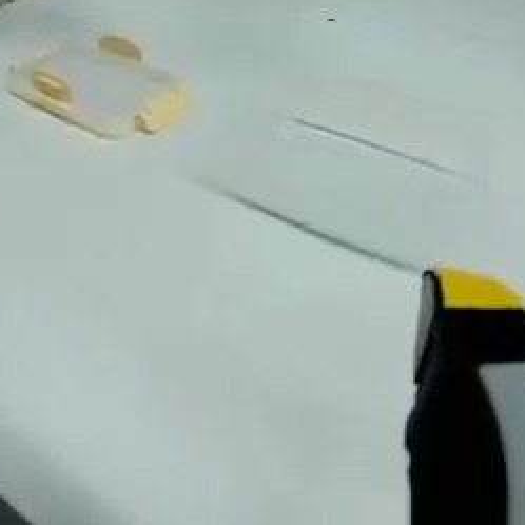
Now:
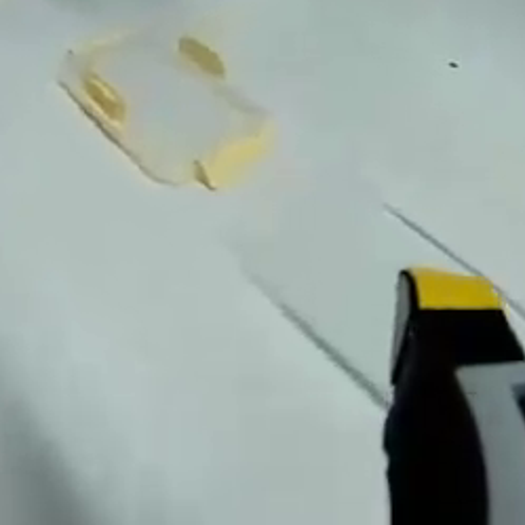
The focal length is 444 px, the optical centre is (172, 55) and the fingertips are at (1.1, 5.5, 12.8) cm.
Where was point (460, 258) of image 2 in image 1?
[373, 141]
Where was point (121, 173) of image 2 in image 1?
[75, 142]
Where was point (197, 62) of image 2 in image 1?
[117, 53]
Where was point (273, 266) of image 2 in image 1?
[216, 172]
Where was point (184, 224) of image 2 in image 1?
[137, 163]
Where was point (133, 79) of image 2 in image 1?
[69, 76]
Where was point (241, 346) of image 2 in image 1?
[208, 227]
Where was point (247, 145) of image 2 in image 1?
[171, 99]
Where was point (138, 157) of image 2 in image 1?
[86, 125]
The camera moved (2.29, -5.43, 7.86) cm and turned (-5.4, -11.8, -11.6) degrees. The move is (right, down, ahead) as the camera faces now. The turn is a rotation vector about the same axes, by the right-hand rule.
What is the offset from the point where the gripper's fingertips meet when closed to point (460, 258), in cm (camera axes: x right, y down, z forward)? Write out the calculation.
Same point in image 1: (373, 141)
Lens distortion: too large to triangulate
Estimated depth ≈ 21.8 cm
Right of the camera ≈ 18.4 cm
Down from the camera ≈ 13.0 cm
From the fingertips = (right, down, depth) - fingertips = (18.4, 13.0, 21.8) - (1.1, 5.5, 12.8) = (17.3, 7.5, 9.0) cm
Between the fingers? no
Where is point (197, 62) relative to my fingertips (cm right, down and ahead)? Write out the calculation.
Same point in image 1: (117, 53)
Lens distortion: small
Without the rotation = (117, 53) rotated by (5.4, 11.8, 11.6) degrees = (214, 9)
Disparity in y = 9 - 62 = -53 px
Pixels from centre = 9 - 55 = -46 px
Depth = (focal length × move down - pixels from centre × move ahead) / disparity = (444 × (-5.43) - (-46) × 7.86) / (-53) = (-2410.92 - (-361.56)) / (-53) = -2049.36 / (-53) = 38.7 cm
Right of the camera = (x - centre x) × depth / focal length = (197 - 172) × 38.7 / 444 = 2.2 cm
Down from the camera = (y - centre y) × depth / focal length = (62 - 55) × 38.7 / 444 = 0.6 cm
From the fingertips = (right, down, depth) - fingertips = (2.2, 0.6, 38.7) - (1.1, 5.5, 12.8) = (1.1, -4.9, 25.9) cm
Between the fingers? no
